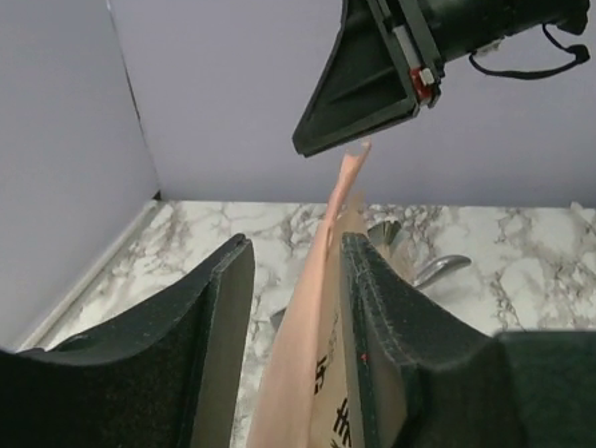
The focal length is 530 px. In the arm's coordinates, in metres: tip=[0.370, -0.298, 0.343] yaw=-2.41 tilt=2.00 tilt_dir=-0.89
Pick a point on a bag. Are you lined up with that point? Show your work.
Bag: at (298, 439)
Spot straight below the gripper: (313, 365)
Gap right in the picture ~ -0.005 m
Gap up in the picture ~ -0.019 m
Picture right, in the arm's axes = (cos(yaw), sin(yaw)) = (cos(-2.41), sin(-2.41)) = (-0.744, -0.668)
Picture up, in the arm's axes = (-sin(yaw), cos(yaw)) = (0.668, -0.744)
Move = gap right * picture right + gap up * picture up = -0.005 * (-0.744, -0.668) + (-0.019) * (0.668, -0.744) = (-0.009, 0.017) m
Goal = tip + move = (0.370, -0.298) + (-0.009, 0.017) = (0.361, -0.281) m
Length of the move = sqrt((-0.009)**2 + 0.017**2) = 0.019 m
Lined up (within 0.02 m)? 0.019 < 0.02, so yes
